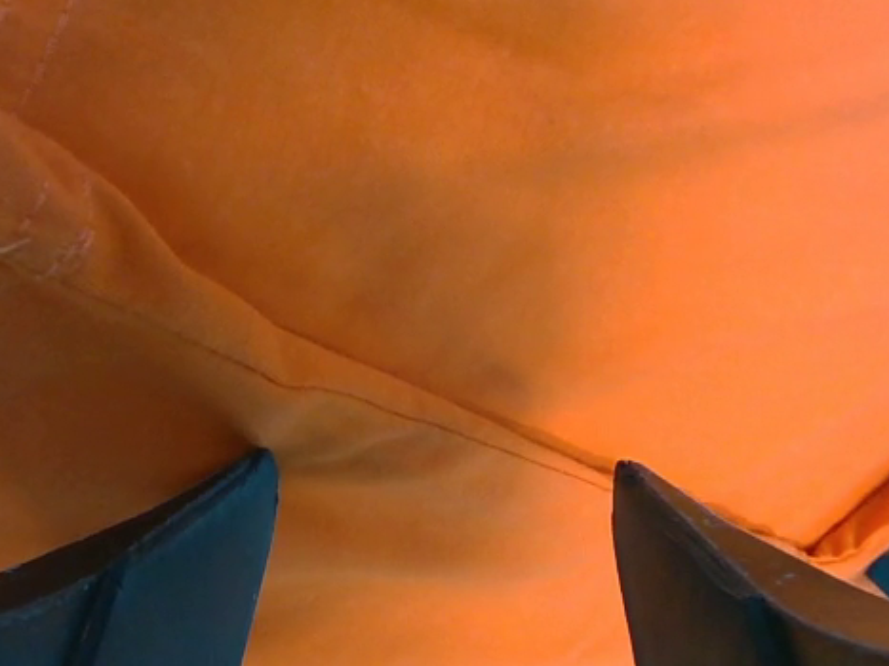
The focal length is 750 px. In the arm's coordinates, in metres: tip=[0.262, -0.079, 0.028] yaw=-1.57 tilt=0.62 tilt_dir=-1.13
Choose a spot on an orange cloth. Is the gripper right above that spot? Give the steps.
Orange cloth: pixel (530, 151)
Spot straight below the gripper: (408, 437)
Error right in the image ≈ 0.031 m
Error up in the image ≈ 0.055 m
Image right, in the arm's axes = (cos(yaw), sin(yaw)) = (cos(-1.57), sin(-1.57)) = (0.001, -1.000)
Image up, in the arm's axes = (-sin(yaw), cos(yaw)) = (1.000, 0.001)
Move = error right × image right + error up × image up = 0.031 × (0.001, -1.000) + 0.055 × (1.000, 0.001) = (0.055, -0.031) m
Goal = tip + move = (0.262, -0.079) + (0.055, -0.031) = (0.317, -0.110) m
Distance to move = √(0.055² + (-0.031)²) = 0.063 m
Lined up (within 0.02 m)? 0.063 ≥ 0.02, so no
